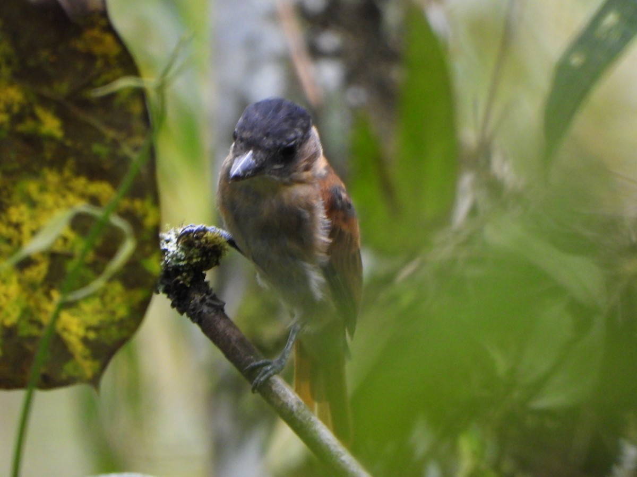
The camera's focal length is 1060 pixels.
Operator: Along the optical axis, what's the offset from the blurred leaf at (415,150) to the point at (147,12), in inches? A rough figure will do. Tell me briefly.
Robot: Roughly 6 inches.
Operator: distance from camera to the perched bird at (296,245), in inches? A rough figure will do. Tell me briefly.
Robot: Its depth is about 18 inches.
Operator: Report the depth value at the point at (80,35). Answer in inches. A rough figure will do. Tell me briefly.
Robot: 12 inches, roughly.
